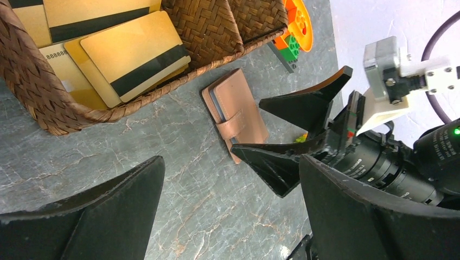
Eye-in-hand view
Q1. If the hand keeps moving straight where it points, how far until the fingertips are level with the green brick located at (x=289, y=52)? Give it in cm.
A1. Approx. 27.5 cm

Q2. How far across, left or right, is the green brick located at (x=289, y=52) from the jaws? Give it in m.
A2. Right 0.100 m

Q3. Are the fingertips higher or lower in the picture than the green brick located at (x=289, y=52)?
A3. Lower

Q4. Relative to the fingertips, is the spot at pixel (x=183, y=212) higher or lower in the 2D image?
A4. Lower

